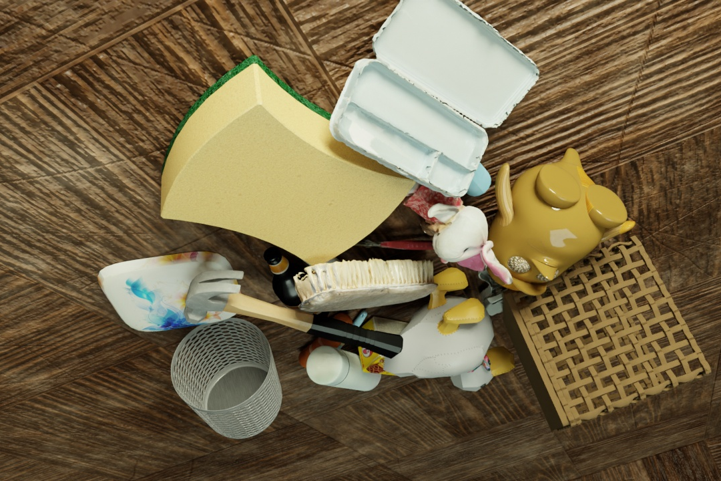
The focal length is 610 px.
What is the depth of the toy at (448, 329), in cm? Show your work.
Endpoints: (444, 269), (506, 373)
True span ≈ 20.8 cm
Span in pixels = sqrt((506 - 444)^2 + (373 - 269)^2) = 121 px
Distance = focal length * true span / span in pixels = 610 * 20.8 / 121 = 104.9 cm
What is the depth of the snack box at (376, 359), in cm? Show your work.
Endpoints: (385, 318), (376, 373)
True span ≈ 10.3 cm
Span in pixels = sqrt((385 - 376)^2 + (373 - 318)^2) = 56 px
Distance = focal length * true span / span in pixels = 610 * 10.3 / 56 = 112.2 cm
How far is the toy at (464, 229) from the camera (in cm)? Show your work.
Endpoints: (416, 188), (512, 283)
True span ≈ 17.6 cm
Span in pixels = sqrt((512 - 416)^2 + (283 - 188)^2) = 135 px
Distance = focal length * true span / span in pixels = 610 * 17.6 / 135 = 79.5 cm
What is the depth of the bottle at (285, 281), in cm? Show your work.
Endpoints: (285, 250), (285, 306)
True span ≈ 8.3 cm
Span in pixels = 306 - 250 = 56 px
Distance = focal length * true span / span in pixels = 610 * 8.3 / 56 = 90.4 cm
